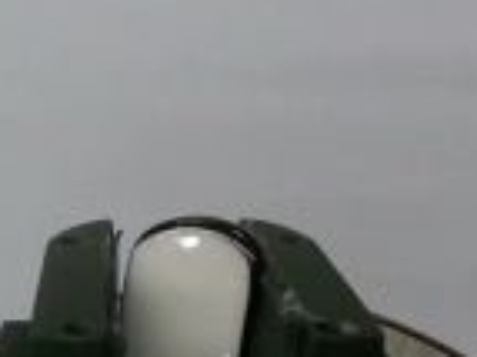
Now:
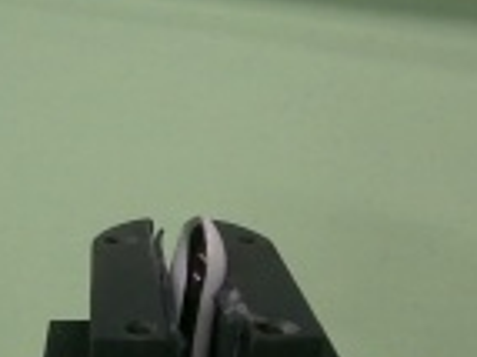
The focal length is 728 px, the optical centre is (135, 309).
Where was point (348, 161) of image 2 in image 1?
out of view
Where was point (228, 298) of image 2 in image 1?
on the gripper
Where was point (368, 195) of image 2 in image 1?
out of view
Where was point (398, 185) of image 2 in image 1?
out of view
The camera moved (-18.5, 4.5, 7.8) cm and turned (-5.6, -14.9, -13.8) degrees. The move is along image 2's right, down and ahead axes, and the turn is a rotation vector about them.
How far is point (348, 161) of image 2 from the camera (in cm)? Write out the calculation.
Same point in image 1: out of view, so can't triangulate
Estimated depth ≈ 18.8 cm
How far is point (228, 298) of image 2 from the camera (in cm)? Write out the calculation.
Same point in image 1: it moves with the camera, so can't triangulate
Estimated depth ≈ 9.2 cm
